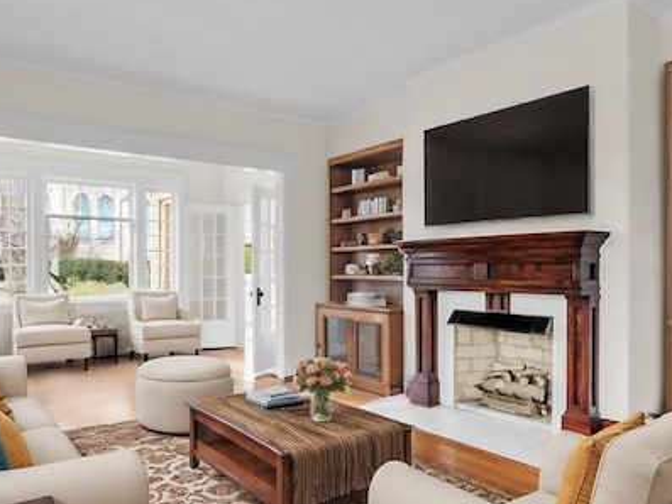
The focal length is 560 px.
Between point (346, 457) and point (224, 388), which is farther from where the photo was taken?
point (224, 388)

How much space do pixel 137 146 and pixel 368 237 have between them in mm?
2362

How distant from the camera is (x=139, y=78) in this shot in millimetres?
4506

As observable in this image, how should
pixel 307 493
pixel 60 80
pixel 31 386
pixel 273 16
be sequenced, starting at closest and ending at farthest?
pixel 307 493 < pixel 273 16 < pixel 60 80 < pixel 31 386

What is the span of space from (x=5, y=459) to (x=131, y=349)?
5596mm

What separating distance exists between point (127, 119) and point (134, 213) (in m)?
3.00

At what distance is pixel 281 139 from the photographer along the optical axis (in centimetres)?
570

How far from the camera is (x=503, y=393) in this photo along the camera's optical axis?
434 centimetres

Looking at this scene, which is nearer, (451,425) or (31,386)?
(451,425)

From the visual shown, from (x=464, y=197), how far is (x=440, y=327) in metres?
1.06

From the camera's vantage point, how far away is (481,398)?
4457 millimetres

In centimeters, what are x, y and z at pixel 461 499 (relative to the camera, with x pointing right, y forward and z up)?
(31, 141, -62)

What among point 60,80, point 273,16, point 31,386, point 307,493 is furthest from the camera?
point 31,386

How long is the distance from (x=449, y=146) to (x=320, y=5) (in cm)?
156

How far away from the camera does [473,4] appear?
3469 mm

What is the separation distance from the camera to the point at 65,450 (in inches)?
85.4

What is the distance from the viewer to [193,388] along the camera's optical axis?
367cm

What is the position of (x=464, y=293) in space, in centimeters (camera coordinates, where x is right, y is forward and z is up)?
(98, 439, -32)

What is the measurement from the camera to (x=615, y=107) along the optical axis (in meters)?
3.48

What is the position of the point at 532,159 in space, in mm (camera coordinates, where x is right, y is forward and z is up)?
(1304, 3879, 613)

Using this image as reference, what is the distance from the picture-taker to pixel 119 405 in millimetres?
4527

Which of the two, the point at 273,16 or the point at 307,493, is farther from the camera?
the point at 273,16

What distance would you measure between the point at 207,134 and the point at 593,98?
10.4ft
